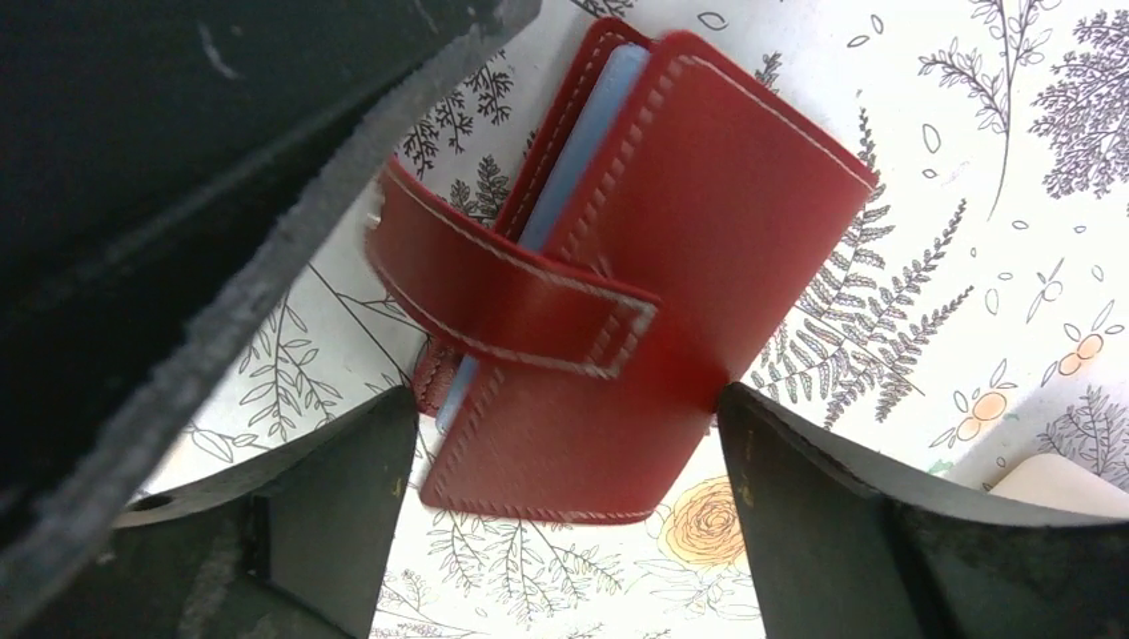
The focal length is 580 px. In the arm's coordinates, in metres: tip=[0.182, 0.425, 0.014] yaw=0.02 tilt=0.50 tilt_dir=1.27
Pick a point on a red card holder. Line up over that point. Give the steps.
Red card holder: pixel (609, 326)
Where the gripper would land: (566, 396)
Gap right in the picture ≈ 0.005 m
Gap up in the picture ≈ 0.030 m
Picture right, in the arm's axes = (cos(yaw), sin(yaw)) = (cos(0.02), sin(0.02)) = (1.000, 0.020)
Picture up, in the arm's axes = (-sin(yaw), cos(yaw)) = (-0.020, 1.000)
Move = gap right * picture right + gap up * picture up = 0.005 * (1.000, 0.020) + 0.030 * (-0.020, 1.000) = (0.004, 0.030) m
Goal = tip + move = (0.182, 0.425) + (0.004, 0.030) = (0.186, 0.455) m
Distance to move = sqrt(0.004^2 + 0.030^2) = 0.030 m
Lined up already (within 0.02 m)? 0.030 >= 0.02, so no
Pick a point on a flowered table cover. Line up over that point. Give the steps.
Flowered table cover: pixel (947, 349)
Where the gripper would land: (566, 396)
Gap right in the picture ≈ 0.121 m
Gap up in the picture ≈ -0.001 m
Picture right, in the arm's axes = (cos(yaw), sin(yaw)) = (cos(0.02), sin(0.02)) = (1.000, 0.020)
Picture up, in the arm's axes = (-sin(yaw), cos(yaw)) = (-0.020, 1.000)
Move = gap right * picture right + gap up * picture up = 0.121 * (1.000, 0.020) + (-0.001) * (-0.020, 1.000) = (0.121, 0.001) m
Goal = tip + move = (0.182, 0.425) + (0.121, 0.001) = (0.303, 0.426) m
Distance to move = sqrt(0.121^2 + 0.001^2) = 0.121 m
Lined up already (within 0.02 m)? 0.121 >= 0.02, so no
